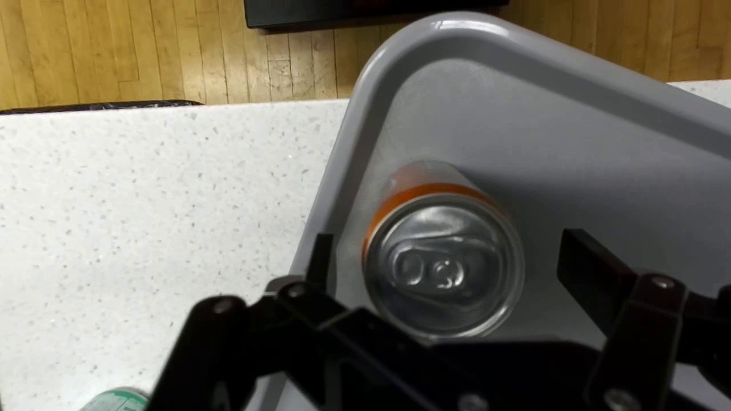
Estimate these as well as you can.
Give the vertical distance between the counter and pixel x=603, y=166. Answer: 0 mm
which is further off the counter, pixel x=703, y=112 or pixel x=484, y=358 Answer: Pixel x=484, y=358
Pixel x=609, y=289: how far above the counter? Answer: 118 mm
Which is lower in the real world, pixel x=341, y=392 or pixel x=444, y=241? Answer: Pixel x=444, y=241
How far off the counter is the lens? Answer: 241 mm
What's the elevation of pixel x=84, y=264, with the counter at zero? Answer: 0 mm
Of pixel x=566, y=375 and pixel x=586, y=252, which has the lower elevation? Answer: Pixel x=586, y=252
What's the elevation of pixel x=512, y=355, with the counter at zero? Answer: 158 mm
